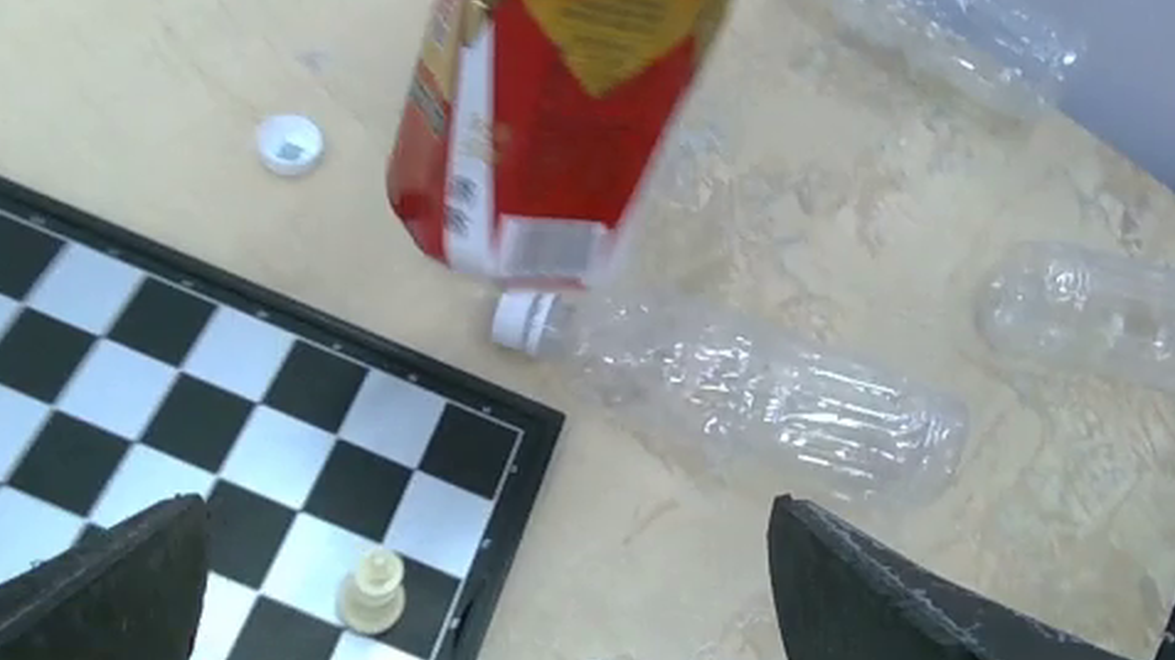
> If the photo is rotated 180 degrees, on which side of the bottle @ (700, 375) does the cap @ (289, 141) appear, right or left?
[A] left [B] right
B
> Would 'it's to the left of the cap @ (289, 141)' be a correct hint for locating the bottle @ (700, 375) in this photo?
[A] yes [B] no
B
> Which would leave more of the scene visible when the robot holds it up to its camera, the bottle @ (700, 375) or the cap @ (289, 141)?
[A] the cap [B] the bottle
A
